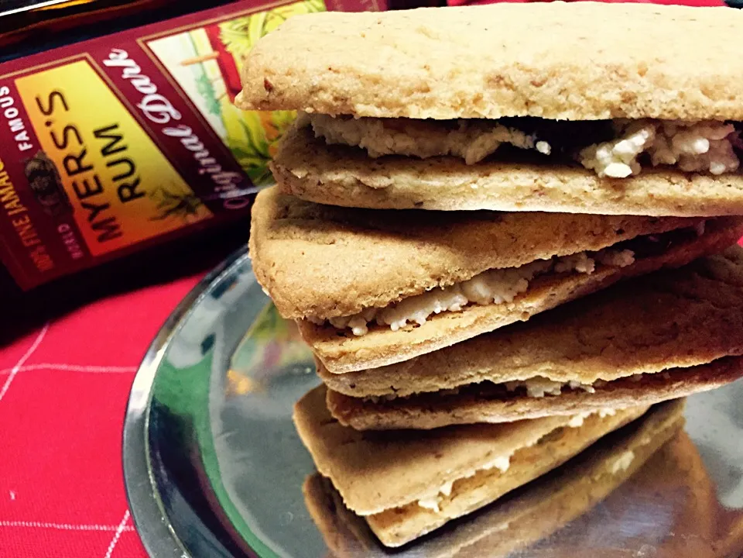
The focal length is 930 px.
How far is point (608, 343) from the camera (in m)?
0.175
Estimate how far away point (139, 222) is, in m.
0.245
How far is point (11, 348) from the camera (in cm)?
24.1
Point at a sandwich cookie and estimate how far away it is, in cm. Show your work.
Pixel: (439, 463)
Opposite edges: (321, 473), (646, 408)
Apparent size = √((646 − 321)² + (473 − 408)²) = 331 px
Physical size ≈ 6.6 cm
Depth = focal length × physical size ÷ apparent size = 930 × 6.6 ÷ 331 = 18.5 cm
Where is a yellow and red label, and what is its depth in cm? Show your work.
Pixel: (105, 160)
Opposite edges: (40, 73), (159, 234)
Apparent size = √((159 − 40)² + (234 − 73)²) = 200 px
Physical size ≈ 5.0 cm
Depth = focal length × physical size ÷ apparent size = 930 × 5.0 ÷ 200 = 23.2 cm
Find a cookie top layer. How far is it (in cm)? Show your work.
Pixel: (408, 249)
Opposite edges: (253, 262), (696, 222)
Apparent size = √((696 − 253)² + (262 − 222)²) = 445 px
Physical size ≈ 7.6 cm
Depth = focal length × physical size ÷ apparent size = 930 × 7.6 ÷ 445 = 15.9 cm
